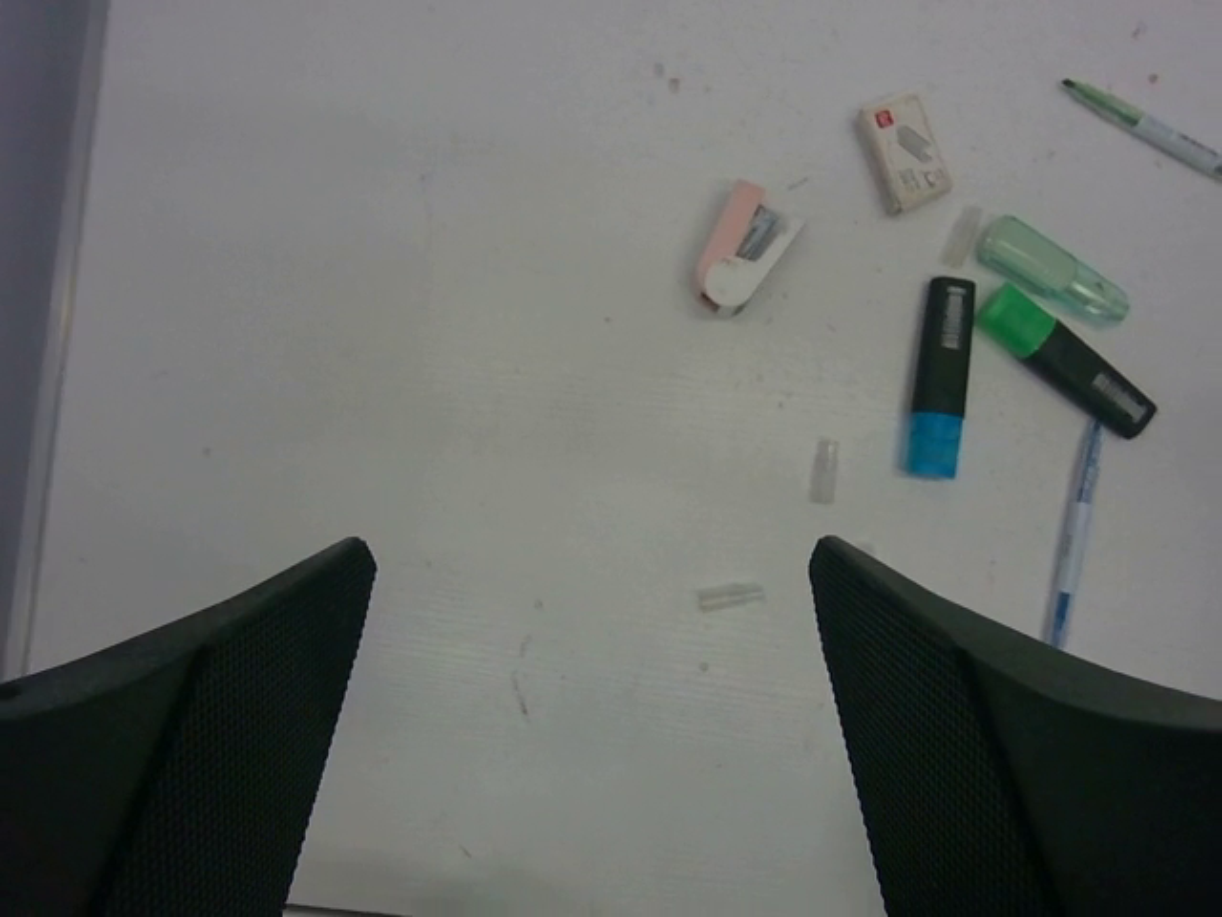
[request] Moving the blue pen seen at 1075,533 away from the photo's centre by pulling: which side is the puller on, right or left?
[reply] Right.
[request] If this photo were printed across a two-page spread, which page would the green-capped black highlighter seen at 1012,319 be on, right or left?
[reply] Right.
